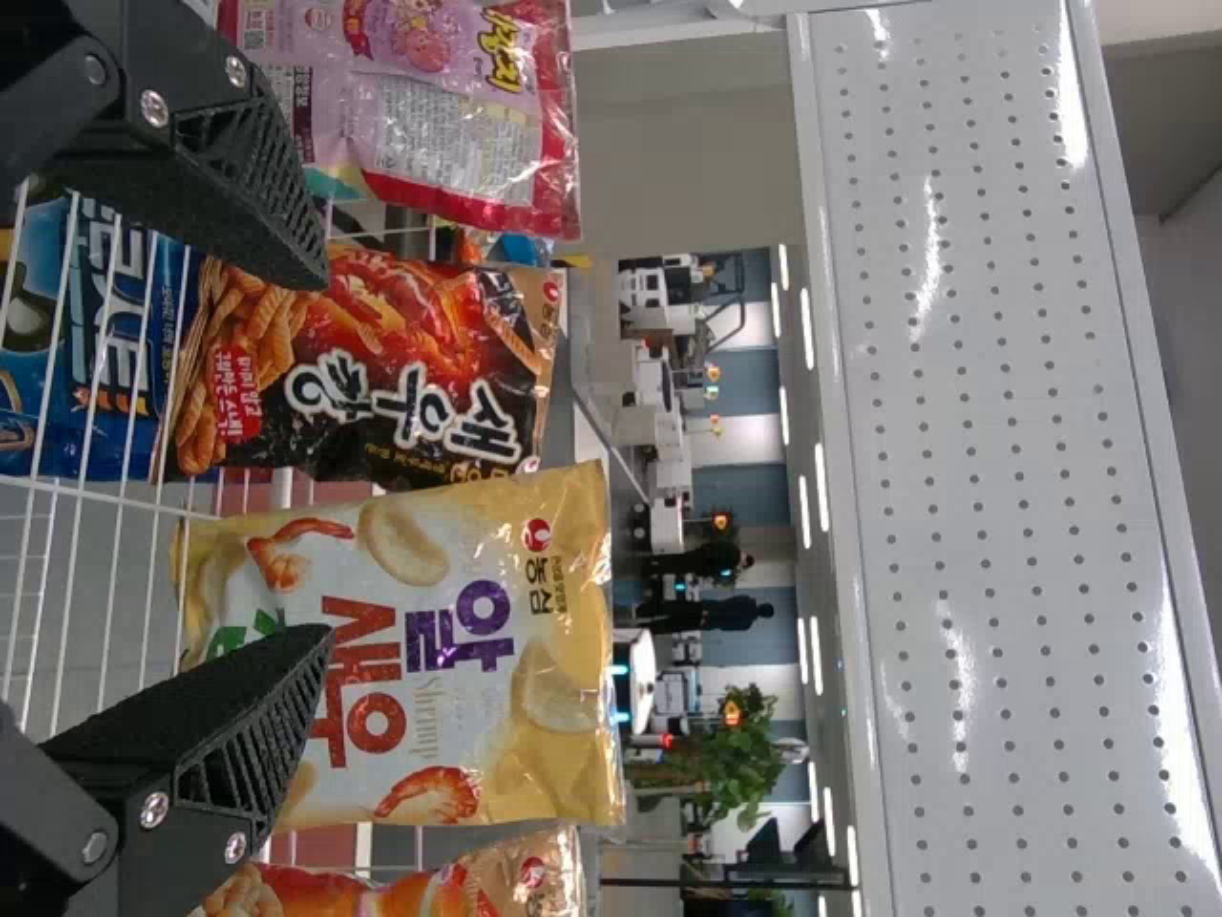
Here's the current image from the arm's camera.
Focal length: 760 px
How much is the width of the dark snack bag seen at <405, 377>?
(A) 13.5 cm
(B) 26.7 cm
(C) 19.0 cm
(A)
